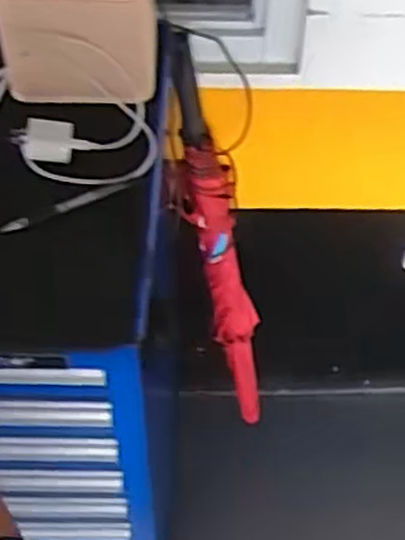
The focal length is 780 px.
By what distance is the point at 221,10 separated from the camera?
102.7 centimetres

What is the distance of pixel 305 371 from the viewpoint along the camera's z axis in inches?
64.28

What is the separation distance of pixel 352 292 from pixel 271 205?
0.912 ft

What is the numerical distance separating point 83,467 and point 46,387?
0.178 meters

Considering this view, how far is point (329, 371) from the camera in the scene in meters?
1.633

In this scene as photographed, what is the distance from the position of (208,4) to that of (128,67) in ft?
0.926

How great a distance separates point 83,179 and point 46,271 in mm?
124

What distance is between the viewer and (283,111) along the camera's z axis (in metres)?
1.096

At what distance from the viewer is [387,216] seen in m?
1.260

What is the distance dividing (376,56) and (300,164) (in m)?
0.222

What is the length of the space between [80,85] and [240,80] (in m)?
0.292

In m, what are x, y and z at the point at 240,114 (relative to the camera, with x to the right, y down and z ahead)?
(0.054, -0.222, 1.099)

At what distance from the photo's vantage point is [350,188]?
3.996 ft

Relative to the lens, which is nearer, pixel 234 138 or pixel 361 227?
pixel 234 138

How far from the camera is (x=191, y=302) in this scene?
148.4 centimetres

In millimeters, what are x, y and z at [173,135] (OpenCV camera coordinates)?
(-42, -194, 1122)

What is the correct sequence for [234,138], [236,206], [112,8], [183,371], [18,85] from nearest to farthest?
[112,8]
[18,85]
[234,138]
[236,206]
[183,371]

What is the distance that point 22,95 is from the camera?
857 millimetres

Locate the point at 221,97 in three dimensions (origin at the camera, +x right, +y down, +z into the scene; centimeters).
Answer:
(2.6, -24.0, 107.7)

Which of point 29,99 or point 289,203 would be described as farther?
point 289,203

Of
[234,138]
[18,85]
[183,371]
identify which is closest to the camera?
[18,85]

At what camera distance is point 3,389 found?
0.746 meters

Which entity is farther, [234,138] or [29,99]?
[234,138]
